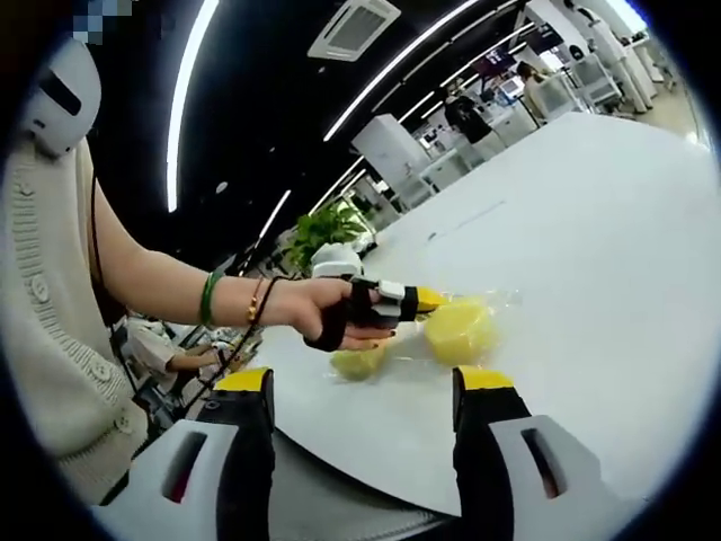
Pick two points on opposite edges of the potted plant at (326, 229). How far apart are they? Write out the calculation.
Real span: about 33.3 cm
Edges: (290, 256), (352, 210)
Span in pixels = sqrt((352 - 290)^2 + (256 - 210)^2) = 77 px
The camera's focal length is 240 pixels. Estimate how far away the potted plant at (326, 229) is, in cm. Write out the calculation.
Depth = focal length * real span / span in pixels = 240 * 33.3 / 77 = 103.8 cm
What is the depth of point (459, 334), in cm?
21.8
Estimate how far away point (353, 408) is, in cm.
29.0
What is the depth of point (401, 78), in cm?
411.7
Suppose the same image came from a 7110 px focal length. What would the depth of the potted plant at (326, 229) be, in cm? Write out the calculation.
Depth = focal length * real span / span in pixels = 7110 * 33.3 / 77 = 3074.8 cm
